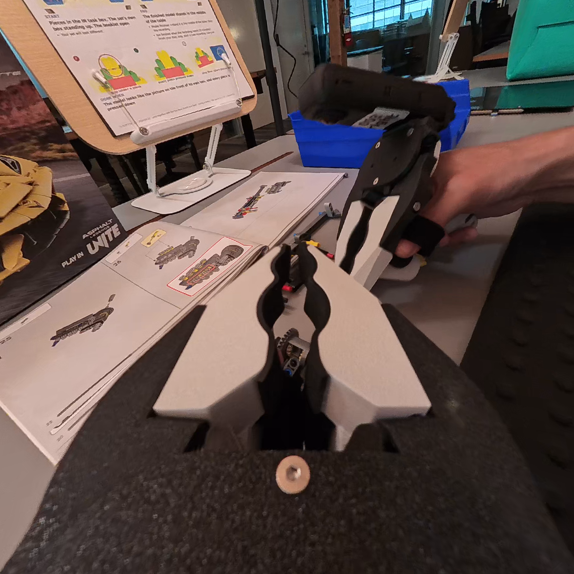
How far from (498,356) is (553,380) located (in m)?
0.027

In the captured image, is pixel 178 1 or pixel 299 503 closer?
pixel 299 503

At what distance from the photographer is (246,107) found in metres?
0.541

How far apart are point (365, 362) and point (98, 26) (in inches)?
22.88

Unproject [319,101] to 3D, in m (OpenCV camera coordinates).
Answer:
(0.023, -0.127, 0.186)

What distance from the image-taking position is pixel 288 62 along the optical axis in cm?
482.3

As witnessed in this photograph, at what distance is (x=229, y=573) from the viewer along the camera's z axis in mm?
41

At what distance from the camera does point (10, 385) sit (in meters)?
0.260

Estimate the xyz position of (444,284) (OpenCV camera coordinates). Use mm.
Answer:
(148, -4, 253)

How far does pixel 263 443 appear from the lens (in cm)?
17.8

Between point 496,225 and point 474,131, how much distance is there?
42.1cm

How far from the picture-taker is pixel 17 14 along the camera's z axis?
349 mm

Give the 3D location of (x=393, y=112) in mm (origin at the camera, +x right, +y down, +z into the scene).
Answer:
(79, -129, 199)

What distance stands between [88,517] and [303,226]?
1.214 feet

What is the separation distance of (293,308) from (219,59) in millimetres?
514

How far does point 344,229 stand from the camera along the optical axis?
0.255m

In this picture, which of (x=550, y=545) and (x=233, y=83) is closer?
(x=550, y=545)

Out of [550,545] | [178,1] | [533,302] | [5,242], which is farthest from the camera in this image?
[178,1]

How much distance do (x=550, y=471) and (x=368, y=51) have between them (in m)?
6.148

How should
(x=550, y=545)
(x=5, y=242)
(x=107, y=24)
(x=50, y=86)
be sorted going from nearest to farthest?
(x=550, y=545) < (x=5, y=242) < (x=50, y=86) < (x=107, y=24)

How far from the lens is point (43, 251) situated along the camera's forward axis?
1.170 ft

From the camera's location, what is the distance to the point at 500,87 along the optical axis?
2.787ft

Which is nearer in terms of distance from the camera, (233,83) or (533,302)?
(533,302)
